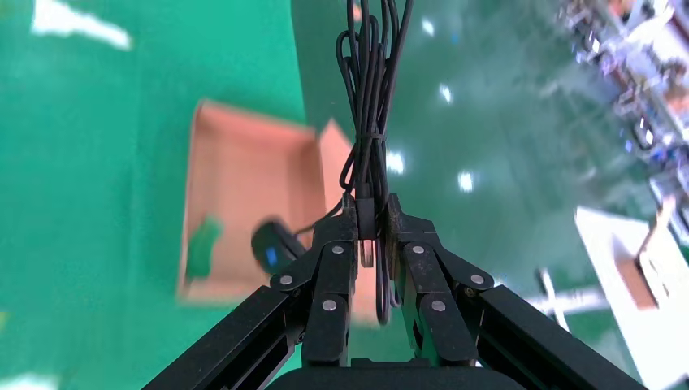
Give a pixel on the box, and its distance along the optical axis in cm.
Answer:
(236, 179), 46.1 cm

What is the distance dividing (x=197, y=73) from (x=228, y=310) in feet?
1.075

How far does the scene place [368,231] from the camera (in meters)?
0.150

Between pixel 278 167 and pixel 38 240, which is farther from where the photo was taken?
pixel 278 167

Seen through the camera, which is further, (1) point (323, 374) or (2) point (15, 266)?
(2) point (15, 266)

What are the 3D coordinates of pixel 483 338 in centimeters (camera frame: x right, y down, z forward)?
(3.7, 3.8, 9.6)

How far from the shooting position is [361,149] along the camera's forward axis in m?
0.152

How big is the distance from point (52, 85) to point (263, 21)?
34.7 cm

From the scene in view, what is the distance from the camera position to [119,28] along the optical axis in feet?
1.490

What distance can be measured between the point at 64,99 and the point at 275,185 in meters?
0.252

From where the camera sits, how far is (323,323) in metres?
0.083

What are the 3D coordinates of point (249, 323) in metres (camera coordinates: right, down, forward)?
(-0.023, 0.030, 0.084)

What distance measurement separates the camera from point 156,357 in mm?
339

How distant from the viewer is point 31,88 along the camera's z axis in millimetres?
371

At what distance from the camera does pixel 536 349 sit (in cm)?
7.9

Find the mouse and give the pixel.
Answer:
(272, 244)

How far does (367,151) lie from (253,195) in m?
0.341

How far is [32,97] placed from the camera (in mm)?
368

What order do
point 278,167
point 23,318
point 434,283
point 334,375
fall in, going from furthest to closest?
point 278,167 → point 23,318 → point 434,283 → point 334,375
